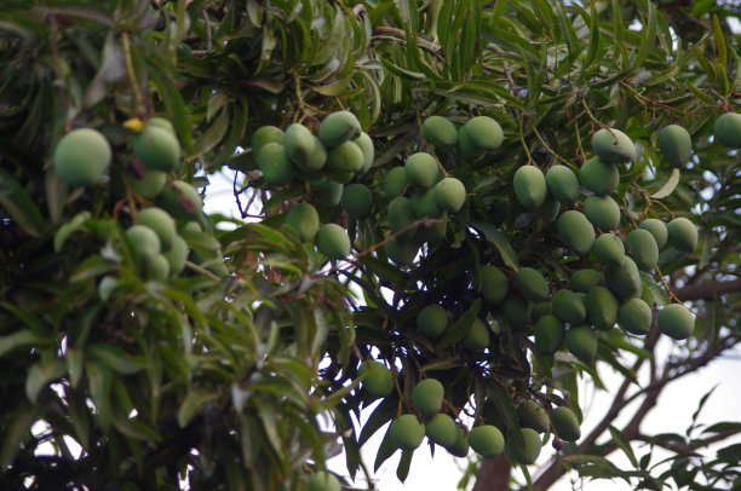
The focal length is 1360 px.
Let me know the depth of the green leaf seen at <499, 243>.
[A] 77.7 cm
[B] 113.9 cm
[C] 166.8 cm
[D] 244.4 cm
[D] 244.4 cm
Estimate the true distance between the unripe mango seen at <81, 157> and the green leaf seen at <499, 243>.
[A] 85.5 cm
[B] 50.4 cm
[A] 85.5 cm
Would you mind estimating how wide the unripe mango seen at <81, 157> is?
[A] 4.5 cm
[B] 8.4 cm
[B] 8.4 cm
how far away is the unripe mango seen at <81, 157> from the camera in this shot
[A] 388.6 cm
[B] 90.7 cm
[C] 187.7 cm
[C] 187.7 cm
